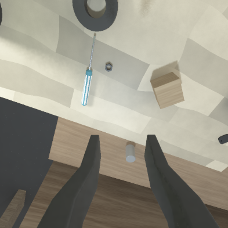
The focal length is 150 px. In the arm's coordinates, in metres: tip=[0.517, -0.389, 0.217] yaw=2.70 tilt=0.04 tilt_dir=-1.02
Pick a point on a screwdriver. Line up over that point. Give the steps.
Screwdriver: pixel (87, 79)
Spot straight below the gripper: (122, 74)
Offset right in the image ~ -0.066 m
Offset up in the image ~ -0.007 m
Image right, in the arm's axes = (cos(yaw), sin(yaw)) = (cos(2.70), sin(2.70)) = (-0.904, 0.427)
Image up, in the arm's axes = (-sin(yaw), cos(yaw)) = (-0.427, -0.904)
Move = offset right * image right + offset up * image up = -0.066 * (-0.904, 0.427) + (-0.007) * (-0.427, -0.904) = (0.063, -0.022) m
Target = tip + move = (0.517, -0.389) + (0.063, -0.022) = (0.580, -0.411) m
Distance to move = sqrt(0.063**2 + (-0.022)**2) = 0.067 m
Already lined up (within 0.02 m)? 0.067 >= 0.02, so no
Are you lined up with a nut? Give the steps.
Nut: pixel (106, 68)
Spot straight below the gripper: (122, 74)
Offset right in the image ~ -0.030 m
Offset up in the image ~ 0.012 m
Image right, in the arm's axes = (cos(yaw), sin(yaw)) = (cos(2.70), sin(2.70)) = (-0.904, 0.427)
Image up, in the arm's axes = (-sin(yaw), cos(yaw)) = (-0.427, -0.904)
Move = offset right * image right + offset up * image up = -0.030 * (-0.904, 0.427) + 0.012 * (-0.427, -0.904) = (0.022, -0.024) m
Target = tip + move = (0.517, -0.389) + (0.022, -0.024) = (0.539, -0.413) m
Distance to move = sqrt(0.022**2 + (-0.024)**2) = 0.033 m
Lined up (within 0.02 m)? 0.033 >= 0.02, so no
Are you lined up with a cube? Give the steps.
Cube: pixel (167, 90)
Spot straight below the gripper: (122, 74)
Offset right in the image ~ 0.080 m
Offset up in the image ~ -0.014 m
Image right, in the arm's axes = (cos(yaw), sin(yaw)) = (cos(2.70), sin(2.70)) = (-0.904, 0.427)
Image up, in the arm's axes = (-sin(yaw), cos(yaw)) = (-0.427, -0.904)
Move = offset right * image right + offset up * image up = 0.080 * (-0.904, 0.427) + (-0.014) * (-0.427, -0.904) = (-0.066, 0.047) m
Target = tip + move = (0.517, -0.389) + (-0.066, 0.047) = (0.451, -0.342) m
Distance to move = sqrt((-0.066)**2 + 0.047**2) = 0.081 m
Lined up (within 0.02 m)? 0.081 >= 0.02, so no
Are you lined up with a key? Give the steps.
Key: pixel (227, 137)
Spot straight below the gripper: (122, 74)
Offset right in the image ~ 0.265 m
Offset up in the image ~ -0.152 m
Image right, in the arm's axes = (cos(yaw), sin(yaw)) = (cos(2.70), sin(2.70)) = (-0.904, 0.427)
Image up, in the arm's axes = (-sin(yaw), cos(yaw)) = (-0.427, -0.904)
Move = offset right * image right + offset up * image up = 0.265 * (-0.904, 0.427) + (-0.152) * (-0.427, -0.904) = (-0.175, 0.251) m
Target = tip + move = (0.517, -0.389) + (-0.175, 0.251) = (0.342, -0.138) m
Distance to move = sqrt((-0.175)**2 + 0.251**2) = 0.306 m
Lined up (within 0.02 m)? 0.306 >= 0.02, so no
